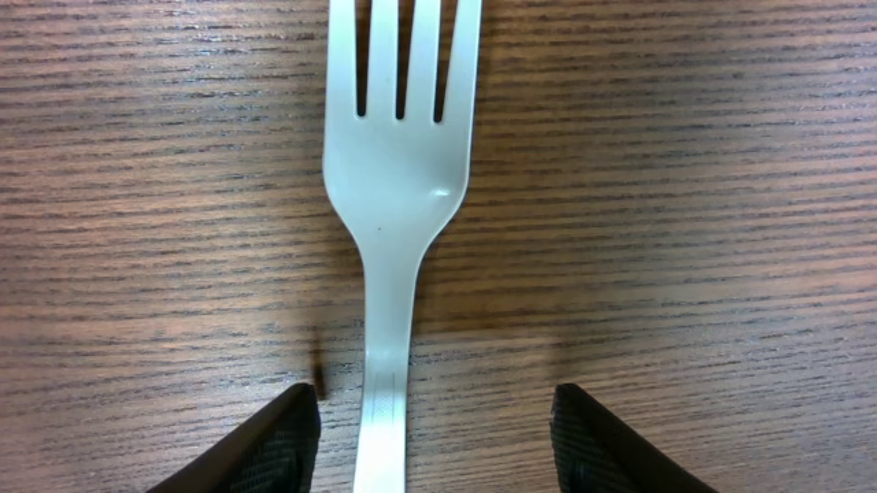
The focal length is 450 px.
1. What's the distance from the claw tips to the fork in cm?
about 5.2 centimetres
